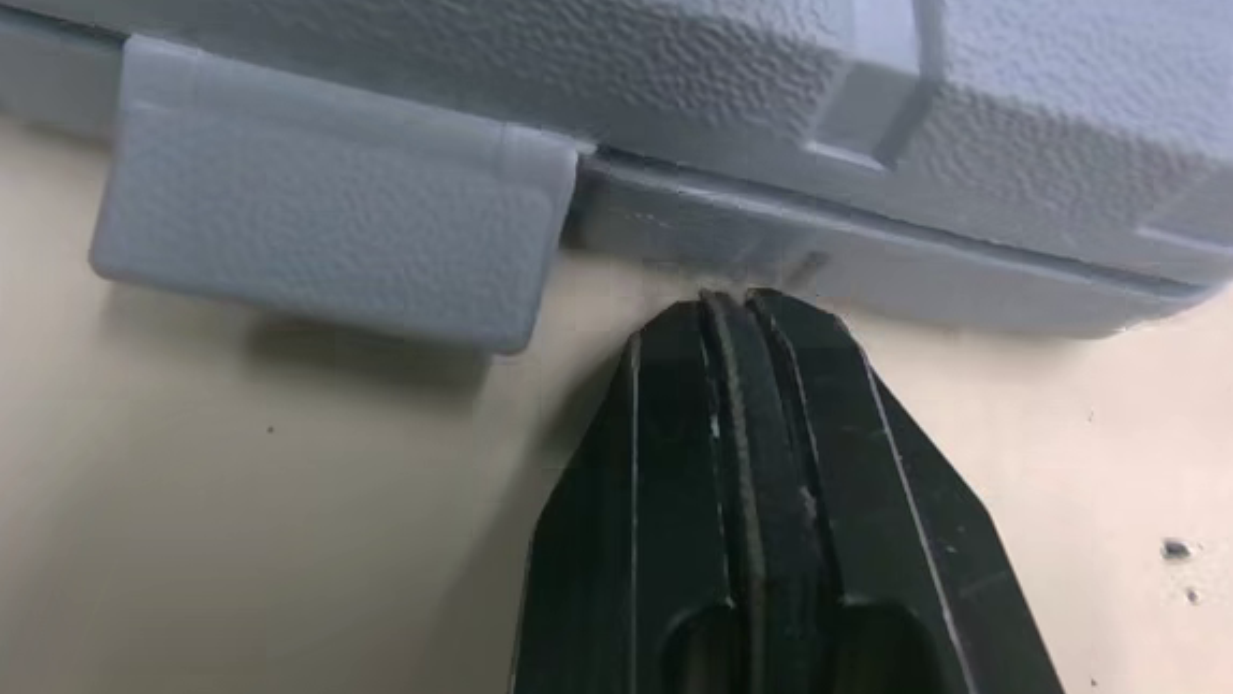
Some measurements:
Measured side to side, is the closed latch larger than 2 in? True or false? Answer: false
What distance is the closed latch from the camera at? No need to be exact. Answer: The distance between the lens and the closed latch is 3 in.
